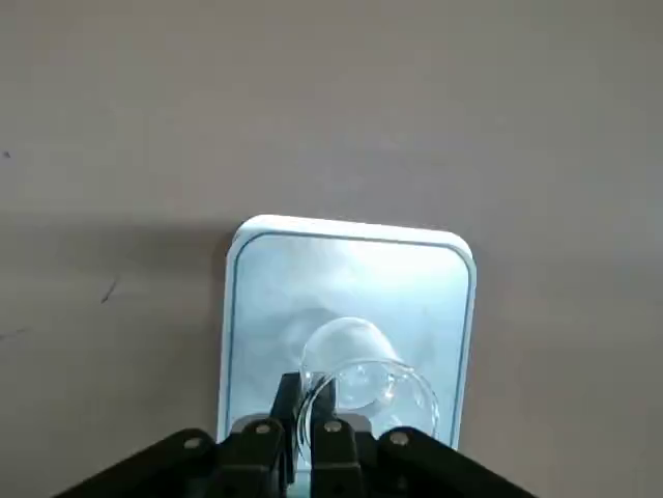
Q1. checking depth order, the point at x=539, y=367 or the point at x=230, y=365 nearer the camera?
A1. The point at x=230, y=365.

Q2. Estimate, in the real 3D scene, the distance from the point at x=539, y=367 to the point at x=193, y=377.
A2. 232 millimeters.

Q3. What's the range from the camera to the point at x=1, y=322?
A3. 241 millimeters.

